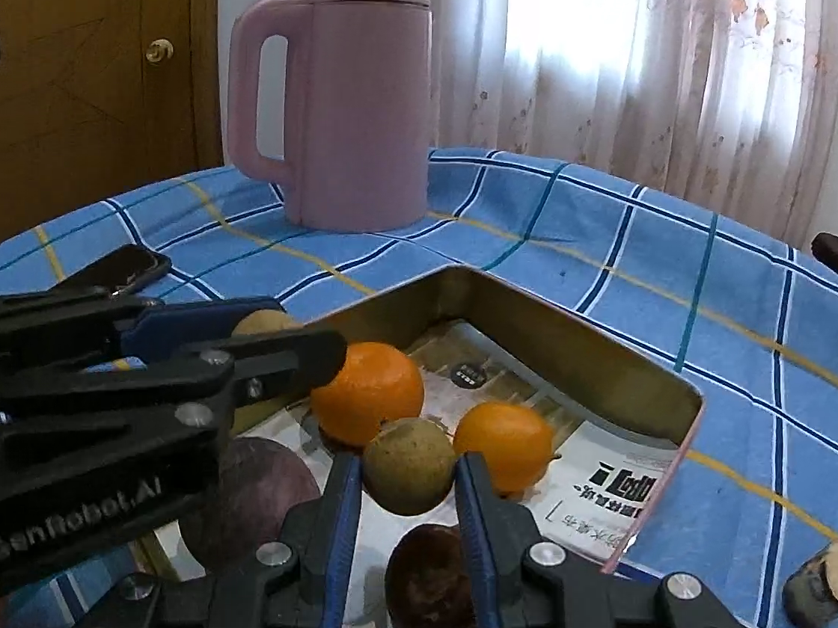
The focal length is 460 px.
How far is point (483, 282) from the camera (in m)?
0.236
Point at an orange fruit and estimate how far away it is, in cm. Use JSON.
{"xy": [375, 387], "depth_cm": 18.0}
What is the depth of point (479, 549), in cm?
8.1
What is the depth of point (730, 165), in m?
1.274
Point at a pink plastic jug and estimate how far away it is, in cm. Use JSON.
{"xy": [351, 168], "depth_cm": 36.0}
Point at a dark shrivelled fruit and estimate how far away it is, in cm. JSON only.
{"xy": [263, 478], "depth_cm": 12.5}
